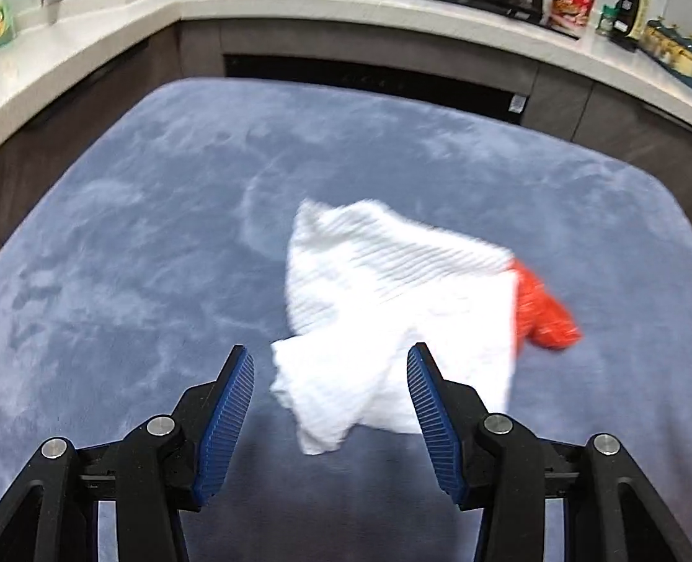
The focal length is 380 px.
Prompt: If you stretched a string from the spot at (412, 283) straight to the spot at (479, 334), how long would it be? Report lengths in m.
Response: 0.043 metres.

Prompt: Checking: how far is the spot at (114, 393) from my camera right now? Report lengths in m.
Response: 0.174 metres.

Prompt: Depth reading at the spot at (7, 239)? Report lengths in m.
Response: 0.337 metres.

